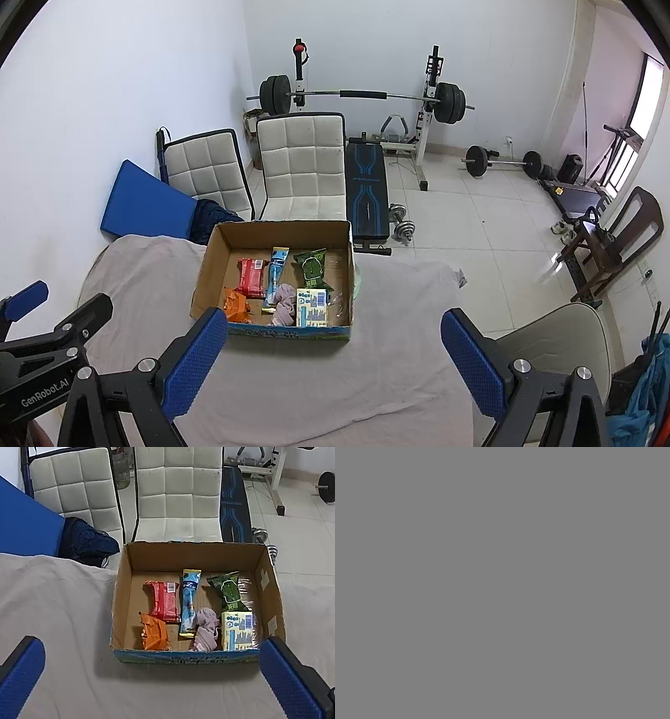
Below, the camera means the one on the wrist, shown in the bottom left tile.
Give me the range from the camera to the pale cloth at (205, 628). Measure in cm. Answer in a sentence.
Looking through the camera, the pale cloth at (205, 628) is about 54.3cm away.
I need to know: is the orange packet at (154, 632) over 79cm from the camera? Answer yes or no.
No
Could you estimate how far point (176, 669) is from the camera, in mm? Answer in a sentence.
Point (176, 669) appears at a camera distance of 532mm.
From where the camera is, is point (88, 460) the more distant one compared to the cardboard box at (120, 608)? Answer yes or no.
Yes
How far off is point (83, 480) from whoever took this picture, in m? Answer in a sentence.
Point (83, 480) is at a depth of 1.015m.
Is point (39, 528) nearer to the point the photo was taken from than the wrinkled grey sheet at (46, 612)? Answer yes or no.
No
